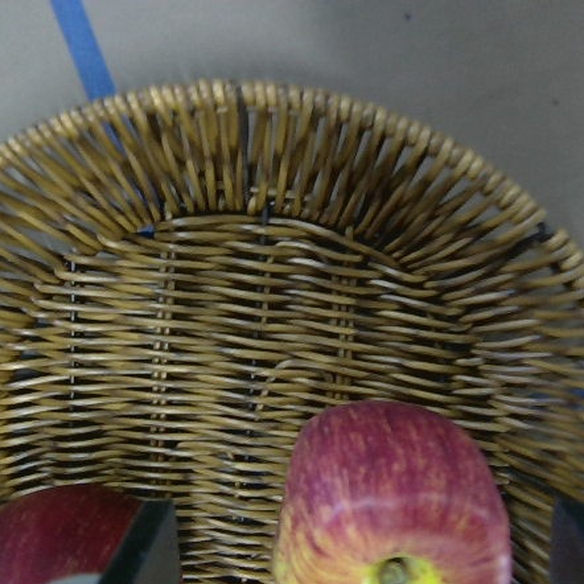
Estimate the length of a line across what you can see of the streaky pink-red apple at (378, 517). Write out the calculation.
Real span ≈ 6.2 cm
Opposite edges: (280, 517), (508, 517)
Span in the image = 508 - 280 = 228 px
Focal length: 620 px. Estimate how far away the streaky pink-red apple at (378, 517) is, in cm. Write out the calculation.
Depth = focal length × real span / span in the image = 620 × 6.2 / 228 = 16.9 cm
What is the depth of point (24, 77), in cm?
20.2
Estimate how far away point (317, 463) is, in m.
0.172
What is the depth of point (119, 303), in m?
0.216
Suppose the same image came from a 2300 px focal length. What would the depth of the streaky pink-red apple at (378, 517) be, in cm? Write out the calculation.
Depth = focal length × real span / span in the image = 2300 × 6.2 / 228 = 62.5 cm
